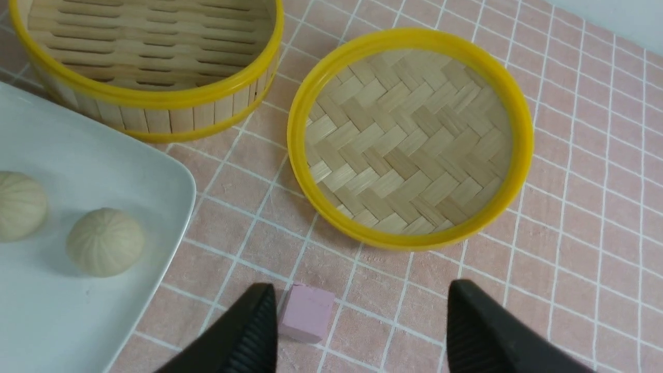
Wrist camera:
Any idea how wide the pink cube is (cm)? Roughly 3.7 cm.
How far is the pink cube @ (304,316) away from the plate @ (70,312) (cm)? It comes to 17.2 cm.
